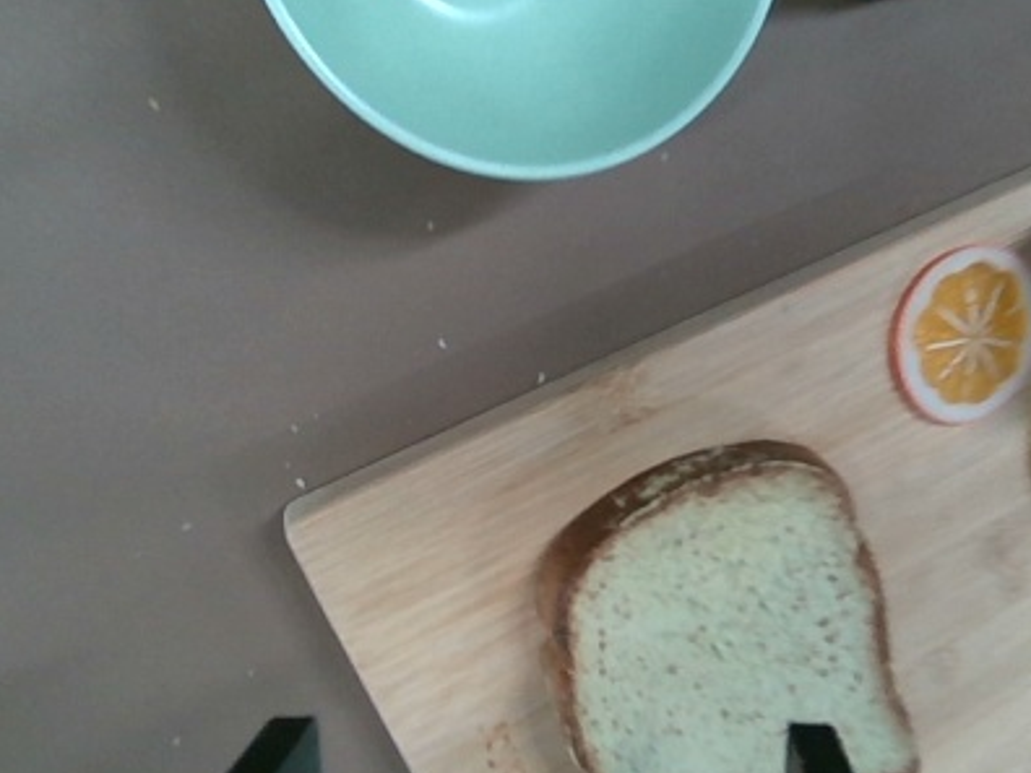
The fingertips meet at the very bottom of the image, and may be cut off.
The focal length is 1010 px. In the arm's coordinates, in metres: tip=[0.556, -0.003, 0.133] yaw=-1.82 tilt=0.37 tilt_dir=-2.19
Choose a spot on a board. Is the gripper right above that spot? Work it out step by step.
Board: at (438, 576)
Going straight down, the gripper lands at: (427, 512)
Gap right in the picture ≈ 0.003 m
Gap up in the picture ≈ -0.020 m
Picture right, in the arm's axes = (cos(yaw), sin(yaw)) = (cos(-1.82), sin(-1.82)) = (-0.247, -0.969)
Picture up, in the arm's axes = (-sin(yaw), cos(yaw)) = (0.969, -0.247)
Move = gap right · picture right + gap up · picture up = 0.003 · (-0.247, -0.969) + (-0.020) · (0.969, -0.247) = (-0.020, 0.002) m
New position = tip + move = (0.556, -0.003) + (-0.020, 0.002) = (0.536, -0.001) m
Length of the move = √((-0.020)² + 0.002²) = 0.02010 m
Lined up (within 0.02 m)? 0.02010 ≥ 0.02, so no
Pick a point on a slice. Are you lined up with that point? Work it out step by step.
Slice: at (722, 664)
Going straight down, the gripper lands at: (427, 512)
Gap right in the picture ≈ 0.087 m
Gap up in the picture ≈ -0.059 m
Picture right, in the arm's axes = (cos(yaw), sin(yaw)) = (cos(-1.82), sin(-1.82)) = (-0.247, -0.969)
Picture up, in the arm's axes = (-sin(yaw), cos(yaw)) = (0.969, -0.247)
Move = gap right · picture right + gap up · picture up = 0.087 · (-0.247, -0.969) + (-0.059) · (0.969, -0.247) = (-0.079, -0.070) m
New position = tip + move = (0.556, -0.003) + (-0.079, -0.070) = (0.477, -0.073) m
Length of the move = √((-0.079)² + (-0.070)²) = 0.106 m
Lined up (within 0.02 m)? 0.106 ≥ 0.02, so no
